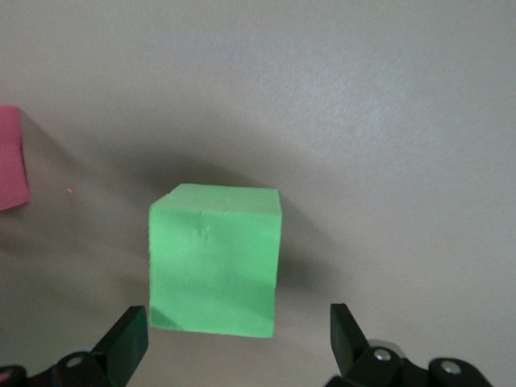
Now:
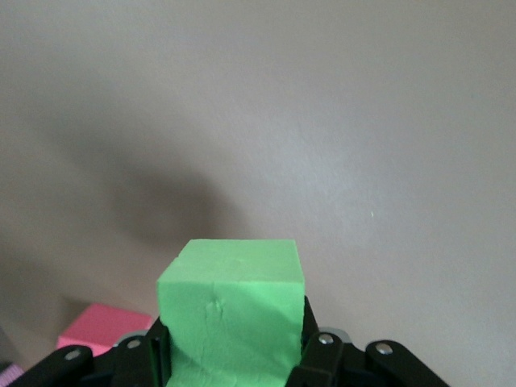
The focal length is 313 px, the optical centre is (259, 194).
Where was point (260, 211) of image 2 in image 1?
out of view
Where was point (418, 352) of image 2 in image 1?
[501, 64]
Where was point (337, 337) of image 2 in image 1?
on the gripper
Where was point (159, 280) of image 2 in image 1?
moved
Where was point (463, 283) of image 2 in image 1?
out of view
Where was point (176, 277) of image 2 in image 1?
moved
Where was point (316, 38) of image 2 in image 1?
out of view
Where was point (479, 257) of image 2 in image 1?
out of view
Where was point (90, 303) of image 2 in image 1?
out of view
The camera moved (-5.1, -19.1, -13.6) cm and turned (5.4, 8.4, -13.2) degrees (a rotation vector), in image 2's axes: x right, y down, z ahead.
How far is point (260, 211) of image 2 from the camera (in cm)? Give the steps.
Match in image 1: out of view, so can't triangulate
Depth ~ 29.7 cm
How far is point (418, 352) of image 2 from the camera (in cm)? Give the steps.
Match in image 1: (501, 64)
Lens distortion: small
Corrected for the turn = (501, 64) rotated by (-5.4, -8.4, 13.2) degrees = (447, 154)
Shift in y = 154 - 352 = -198 px
Pixels from centre = 154 - 194 = -40 px
Depth = (focal length * move down - pixels from centre * move ahead) / shift = (313 * (-19.1) - (-40) * (-13.6)) / (-198) = (-5978.3 - 544) / (-198) = -6522.3 / (-198) = 32.9 cm
